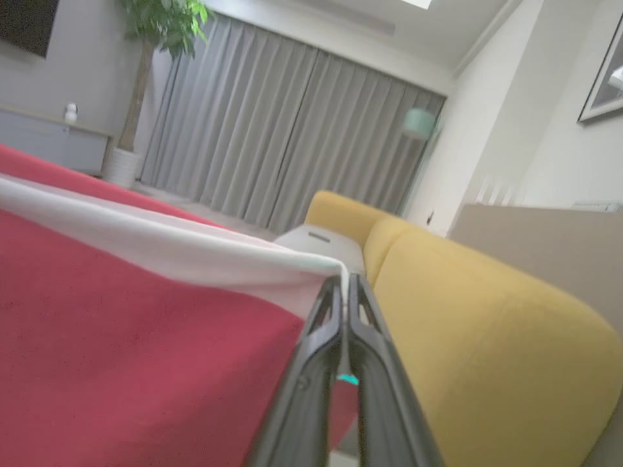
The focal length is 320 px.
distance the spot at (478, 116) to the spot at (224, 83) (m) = 2.9
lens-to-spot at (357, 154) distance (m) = 3.7
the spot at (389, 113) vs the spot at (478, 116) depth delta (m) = 1.6
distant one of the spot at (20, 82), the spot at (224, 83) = spot at (224, 83)
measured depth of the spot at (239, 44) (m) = 3.8
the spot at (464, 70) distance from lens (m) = 3.2
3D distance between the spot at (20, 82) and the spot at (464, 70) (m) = 3.7
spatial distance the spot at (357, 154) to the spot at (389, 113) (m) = 0.6
